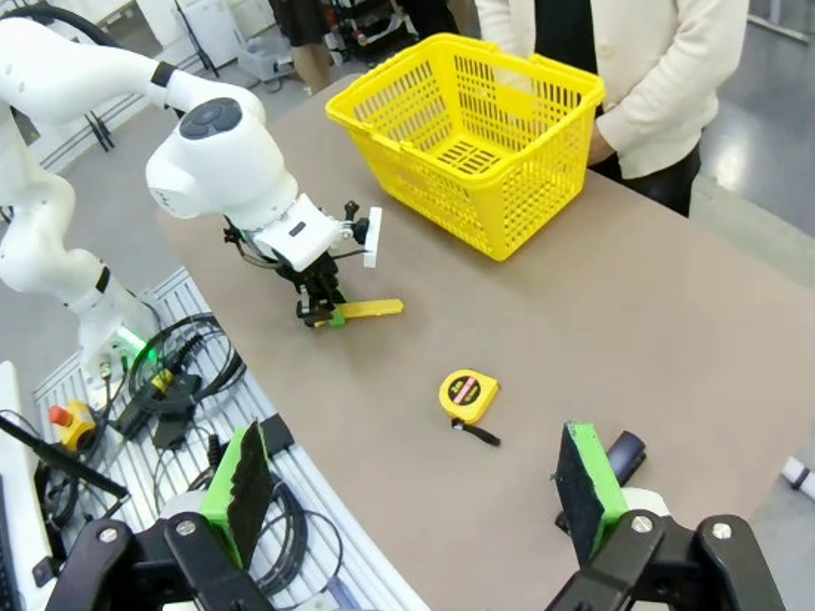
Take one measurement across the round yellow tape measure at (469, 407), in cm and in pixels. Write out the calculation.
Physical size: about 7.2 cm
Opposite edges: (469, 370), (469, 431)
Size in pixels = 431 - 370 = 61 px
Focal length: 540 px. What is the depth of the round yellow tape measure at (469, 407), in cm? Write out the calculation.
Distance = focal length * physical size / size in pixels = 540 * 7.2 / 61 = 63.7 cm
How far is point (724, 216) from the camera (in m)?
1.771
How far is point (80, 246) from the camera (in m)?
2.881
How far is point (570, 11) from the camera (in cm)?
72.5
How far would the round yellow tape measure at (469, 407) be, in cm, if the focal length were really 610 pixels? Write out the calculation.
Distance = focal length * physical size / size in pixels = 610 * 7.2 / 61 = 72.0 cm
